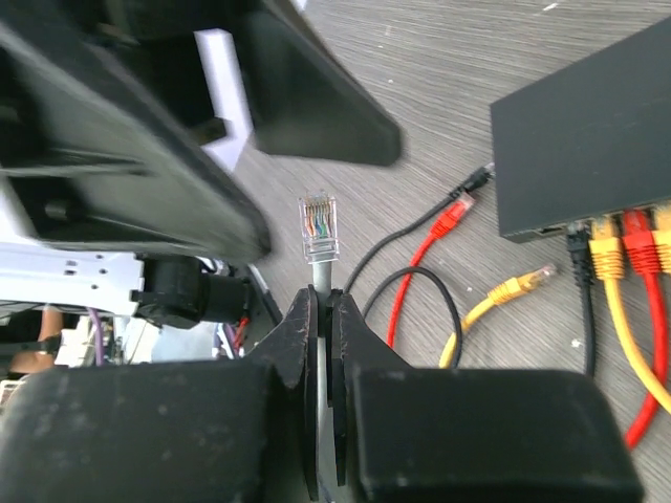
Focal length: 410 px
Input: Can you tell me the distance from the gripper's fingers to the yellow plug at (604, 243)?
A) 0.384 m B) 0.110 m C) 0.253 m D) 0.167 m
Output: D
